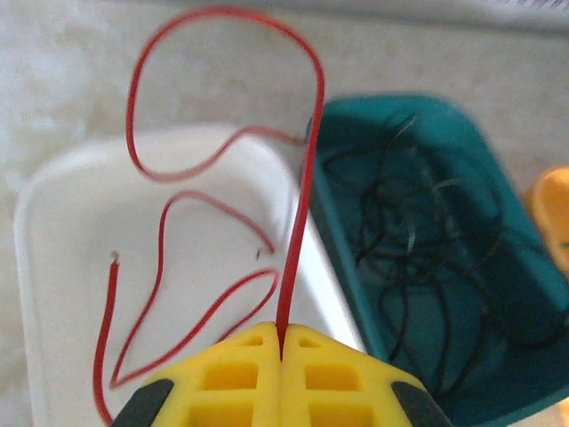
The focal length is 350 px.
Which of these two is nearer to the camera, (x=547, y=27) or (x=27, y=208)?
(x=27, y=208)

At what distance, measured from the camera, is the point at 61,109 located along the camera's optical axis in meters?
0.292

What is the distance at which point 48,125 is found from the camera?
28.3cm

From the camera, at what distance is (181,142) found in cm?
23.8

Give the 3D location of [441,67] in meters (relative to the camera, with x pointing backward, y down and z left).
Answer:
(-0.430, -0.185, -0.202)

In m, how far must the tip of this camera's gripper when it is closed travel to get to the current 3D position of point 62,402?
0.155

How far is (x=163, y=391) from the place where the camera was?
0.061m

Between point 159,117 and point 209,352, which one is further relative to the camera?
point 159,117

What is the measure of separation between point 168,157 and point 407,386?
220 mm

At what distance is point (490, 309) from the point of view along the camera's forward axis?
0.973 feet

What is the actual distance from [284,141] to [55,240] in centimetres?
20.3

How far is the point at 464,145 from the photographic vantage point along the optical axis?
30.6cm

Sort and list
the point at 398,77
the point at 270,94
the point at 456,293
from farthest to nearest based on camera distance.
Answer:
the point at 398,77 → the point at 270,94 → the point at 456,293

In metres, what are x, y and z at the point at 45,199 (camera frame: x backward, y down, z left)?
(-0.203, -0.010, 0.137)

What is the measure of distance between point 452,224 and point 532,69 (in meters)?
0.316

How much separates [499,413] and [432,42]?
423mm

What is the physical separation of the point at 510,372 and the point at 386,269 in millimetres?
118

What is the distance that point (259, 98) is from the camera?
0.345 meters

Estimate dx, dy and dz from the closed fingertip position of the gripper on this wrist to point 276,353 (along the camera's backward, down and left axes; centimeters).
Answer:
(2.0, -0.5, 0.1)

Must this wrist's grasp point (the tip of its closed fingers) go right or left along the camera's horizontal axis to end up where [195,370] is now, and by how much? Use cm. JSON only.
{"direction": "left", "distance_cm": 1.7}

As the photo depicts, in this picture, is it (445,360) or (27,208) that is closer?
(27,208)

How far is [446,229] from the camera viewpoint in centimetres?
32.3

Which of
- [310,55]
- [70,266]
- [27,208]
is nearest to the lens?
[27,208]

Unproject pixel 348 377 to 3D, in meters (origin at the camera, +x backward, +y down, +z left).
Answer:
(-0.071, 0.033, -0.014)

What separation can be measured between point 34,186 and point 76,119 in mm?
116

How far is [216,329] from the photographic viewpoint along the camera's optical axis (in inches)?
9.73

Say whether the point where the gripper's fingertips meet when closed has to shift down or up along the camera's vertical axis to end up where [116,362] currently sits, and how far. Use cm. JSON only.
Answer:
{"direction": "down", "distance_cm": 6.0}
